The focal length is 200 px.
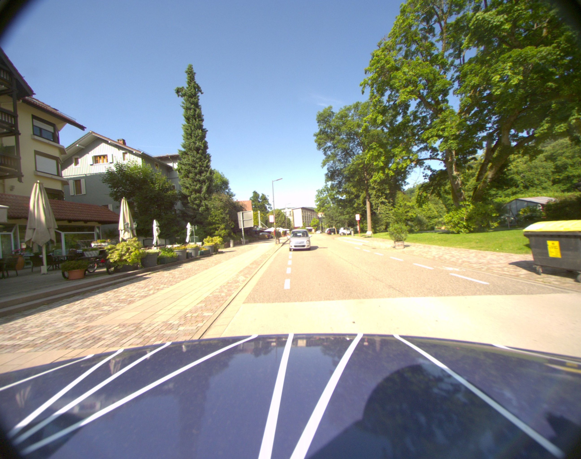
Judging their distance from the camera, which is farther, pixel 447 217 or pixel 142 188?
pixel 142 188

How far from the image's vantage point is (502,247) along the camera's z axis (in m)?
9.95

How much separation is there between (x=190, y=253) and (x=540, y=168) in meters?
81.0

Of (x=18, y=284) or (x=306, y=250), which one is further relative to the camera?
(x=306, y=250)

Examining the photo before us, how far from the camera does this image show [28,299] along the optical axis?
5376 mm

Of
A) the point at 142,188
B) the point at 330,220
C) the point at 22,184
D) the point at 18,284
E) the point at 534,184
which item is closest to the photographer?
the point at 18,284

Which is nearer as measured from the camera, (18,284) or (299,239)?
(18,284)

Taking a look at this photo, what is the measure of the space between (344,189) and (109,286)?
33743mm

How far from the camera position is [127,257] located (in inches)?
329

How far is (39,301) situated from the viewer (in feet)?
17.3

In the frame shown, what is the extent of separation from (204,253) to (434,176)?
883 inches

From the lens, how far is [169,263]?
10.5 meters

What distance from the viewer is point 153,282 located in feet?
25.4

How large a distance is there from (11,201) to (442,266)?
2303 centimetres

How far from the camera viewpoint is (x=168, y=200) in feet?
68.7

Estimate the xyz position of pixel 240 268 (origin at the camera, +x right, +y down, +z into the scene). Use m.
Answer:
(-2.41, 1.74, 9.63)

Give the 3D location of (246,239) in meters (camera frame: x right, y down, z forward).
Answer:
(-6.68, 1.22, 30.52)

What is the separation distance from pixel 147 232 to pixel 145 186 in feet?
16.0

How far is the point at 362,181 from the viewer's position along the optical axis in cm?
2955

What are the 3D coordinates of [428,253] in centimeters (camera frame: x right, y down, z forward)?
(756, 119, 1126)

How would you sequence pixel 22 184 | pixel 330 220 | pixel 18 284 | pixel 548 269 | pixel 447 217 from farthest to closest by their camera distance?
pixel 330 220
pixel 447 217
pixel 22 184
pixel 18 284
pixel 548 269

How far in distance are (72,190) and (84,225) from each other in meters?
12.4

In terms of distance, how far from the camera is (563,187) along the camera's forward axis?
5501cm
